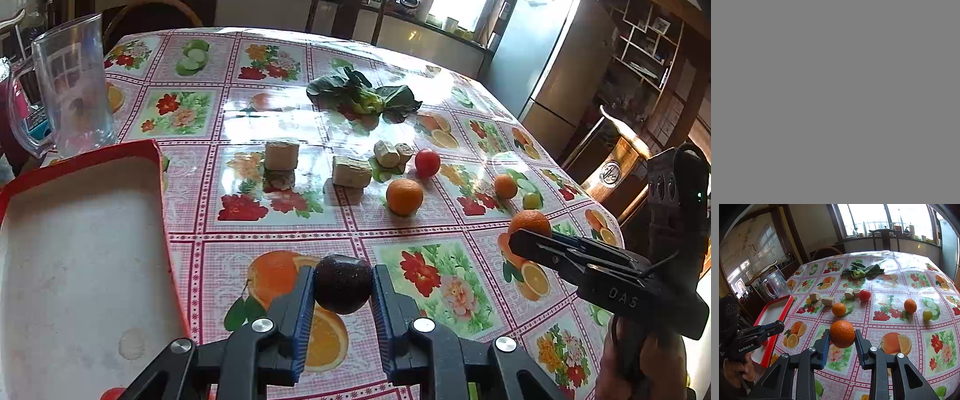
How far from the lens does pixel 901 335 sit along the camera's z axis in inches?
5.95

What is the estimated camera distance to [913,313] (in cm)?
17.4

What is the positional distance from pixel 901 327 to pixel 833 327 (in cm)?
14.8

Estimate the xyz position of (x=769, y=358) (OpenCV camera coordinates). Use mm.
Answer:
(-202, 143, 173)

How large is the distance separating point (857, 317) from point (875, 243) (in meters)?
1.35

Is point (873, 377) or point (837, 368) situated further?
point (837, 368)

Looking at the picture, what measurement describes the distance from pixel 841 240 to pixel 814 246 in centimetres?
57.9

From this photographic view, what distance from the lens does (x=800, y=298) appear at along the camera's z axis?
36.1cm

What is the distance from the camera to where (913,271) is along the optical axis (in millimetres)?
262

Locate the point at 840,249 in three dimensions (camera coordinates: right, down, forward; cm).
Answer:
(-1.2, -104.6, 144.1)

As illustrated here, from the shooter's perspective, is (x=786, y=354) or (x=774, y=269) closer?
(x=786, y=354)

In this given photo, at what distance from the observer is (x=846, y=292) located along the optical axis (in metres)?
0.26

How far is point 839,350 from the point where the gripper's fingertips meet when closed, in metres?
0.06

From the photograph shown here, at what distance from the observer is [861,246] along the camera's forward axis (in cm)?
125.0

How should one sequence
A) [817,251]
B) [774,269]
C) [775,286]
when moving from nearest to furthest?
[775,286]
[774,269]
[817,251]

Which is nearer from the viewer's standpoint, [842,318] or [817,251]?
[842,318]

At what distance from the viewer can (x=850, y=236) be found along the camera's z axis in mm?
1221

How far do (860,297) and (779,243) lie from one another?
187.8 cm

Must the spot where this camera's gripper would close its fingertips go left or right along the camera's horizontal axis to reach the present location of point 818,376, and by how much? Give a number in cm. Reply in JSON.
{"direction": "left", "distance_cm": 4.4}

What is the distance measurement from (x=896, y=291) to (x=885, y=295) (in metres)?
0.04

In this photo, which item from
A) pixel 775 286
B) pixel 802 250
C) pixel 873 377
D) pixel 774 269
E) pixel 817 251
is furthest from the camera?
pixel 817 251

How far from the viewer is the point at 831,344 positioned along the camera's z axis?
0.18 metres

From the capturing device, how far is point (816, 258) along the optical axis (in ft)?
5.56

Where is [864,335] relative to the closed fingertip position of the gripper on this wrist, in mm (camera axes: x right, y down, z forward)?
(46, 19, 51)

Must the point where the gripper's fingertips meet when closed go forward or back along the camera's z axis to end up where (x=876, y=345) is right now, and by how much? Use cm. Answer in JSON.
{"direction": "forward", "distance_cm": 2.8}

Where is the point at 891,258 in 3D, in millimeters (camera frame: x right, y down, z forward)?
(239, -238, 351)

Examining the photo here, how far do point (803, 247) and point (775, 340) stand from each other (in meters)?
1.84
